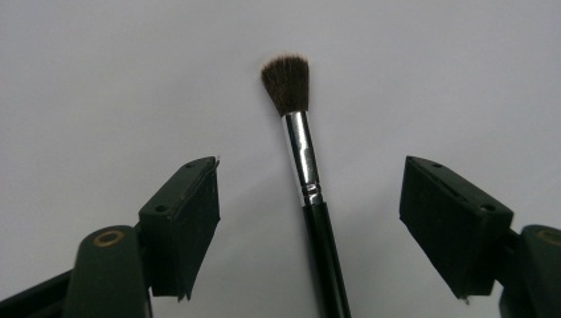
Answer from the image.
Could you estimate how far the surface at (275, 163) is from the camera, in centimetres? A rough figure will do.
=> 15 cm
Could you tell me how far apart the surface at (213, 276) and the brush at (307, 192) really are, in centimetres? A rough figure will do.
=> 6 cm
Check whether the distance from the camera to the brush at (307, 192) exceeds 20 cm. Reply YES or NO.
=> NO
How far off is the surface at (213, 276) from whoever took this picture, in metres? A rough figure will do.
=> 0.14 m
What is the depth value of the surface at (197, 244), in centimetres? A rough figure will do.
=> 8 cm
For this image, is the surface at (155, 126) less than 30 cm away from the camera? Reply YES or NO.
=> YES
